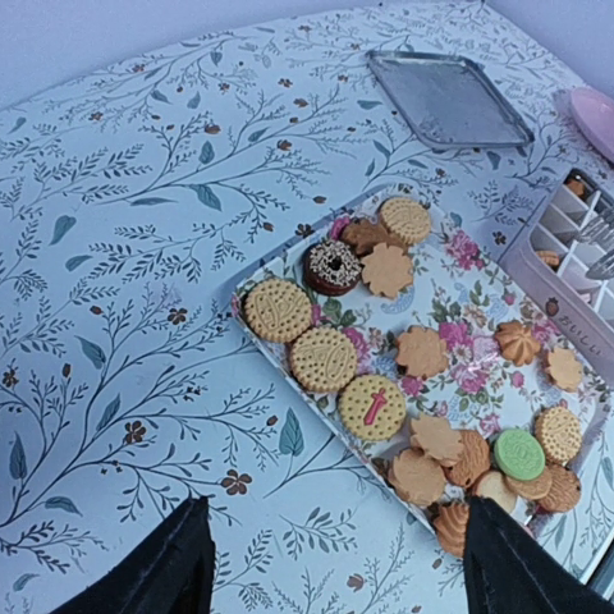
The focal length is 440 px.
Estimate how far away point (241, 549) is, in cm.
24.4
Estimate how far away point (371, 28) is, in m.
0.563
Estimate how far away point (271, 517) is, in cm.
25.8
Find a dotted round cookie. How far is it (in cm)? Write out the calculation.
Position in the image: (278, 306)
Opposite edges: (254, 287), (301, 333)
Span in pixels = √((301 - 254)² + (333 - 287)²) = 66 px
Real span ≈ 4.8 cm
Distance from the camera = focal length · real span / span in pixels = 440 · 4.8 / 66 = 32.0 cm
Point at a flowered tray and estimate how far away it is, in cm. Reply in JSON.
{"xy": [462, 294], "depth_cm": 36.9}
